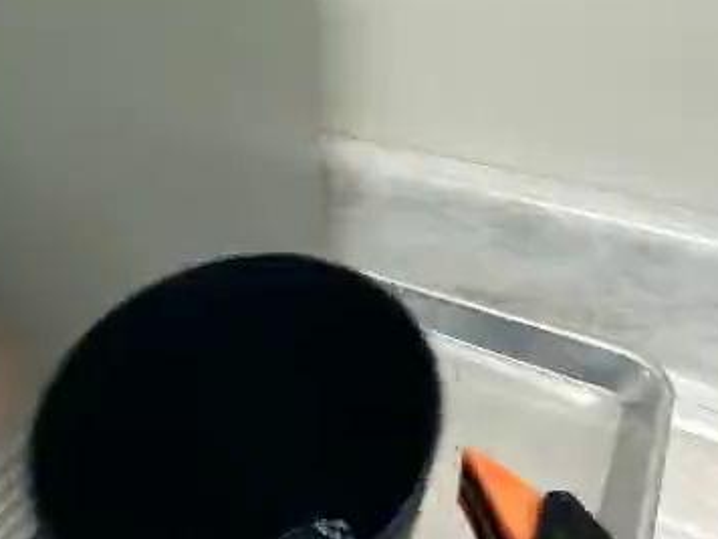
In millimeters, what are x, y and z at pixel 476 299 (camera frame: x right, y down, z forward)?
(86, 25, 366)

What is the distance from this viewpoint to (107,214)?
0.646ft

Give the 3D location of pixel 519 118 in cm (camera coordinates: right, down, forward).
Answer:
(9.6, -8.8, 32.7)

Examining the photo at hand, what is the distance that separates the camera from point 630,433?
0.903 feet

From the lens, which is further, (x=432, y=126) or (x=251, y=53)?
(x=432, y=126)

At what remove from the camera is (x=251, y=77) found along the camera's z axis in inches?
9.81

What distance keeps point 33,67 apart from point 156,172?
6.0cm

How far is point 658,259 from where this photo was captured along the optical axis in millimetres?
303

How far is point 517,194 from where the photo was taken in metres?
0.329

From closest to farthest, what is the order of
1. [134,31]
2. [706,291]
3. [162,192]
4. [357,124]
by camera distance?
1. [134,31]
2. [162,192]
3. [706,291]
4. [357,124]

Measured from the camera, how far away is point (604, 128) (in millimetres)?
309

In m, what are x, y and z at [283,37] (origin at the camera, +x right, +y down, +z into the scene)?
(-0.039, -0.111, 0.261)

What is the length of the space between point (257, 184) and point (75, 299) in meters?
0.117

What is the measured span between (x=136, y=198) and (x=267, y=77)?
0.311 feet

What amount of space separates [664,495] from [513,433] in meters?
0.083

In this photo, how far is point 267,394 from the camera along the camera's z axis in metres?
0.164

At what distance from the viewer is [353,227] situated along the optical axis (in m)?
0.386

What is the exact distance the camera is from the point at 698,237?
0.294 meters

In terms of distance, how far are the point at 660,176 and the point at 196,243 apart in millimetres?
265

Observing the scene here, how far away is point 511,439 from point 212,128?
0.788ft

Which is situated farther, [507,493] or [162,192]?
[162,192]

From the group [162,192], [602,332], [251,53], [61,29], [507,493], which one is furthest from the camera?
[602,332]

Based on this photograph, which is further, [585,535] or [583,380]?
[583,380]
